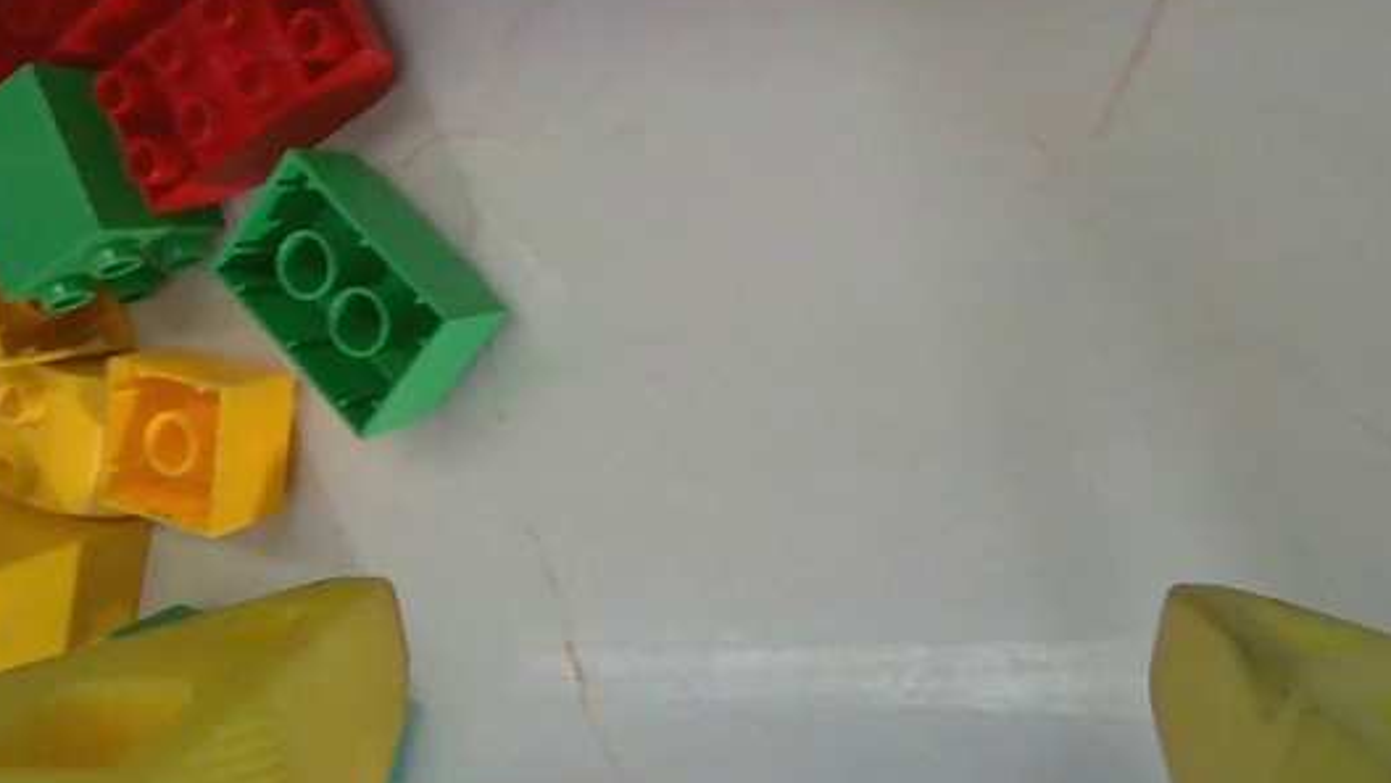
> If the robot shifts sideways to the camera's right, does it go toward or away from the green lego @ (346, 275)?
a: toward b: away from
b
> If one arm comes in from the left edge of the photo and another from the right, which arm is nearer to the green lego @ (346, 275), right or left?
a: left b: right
a
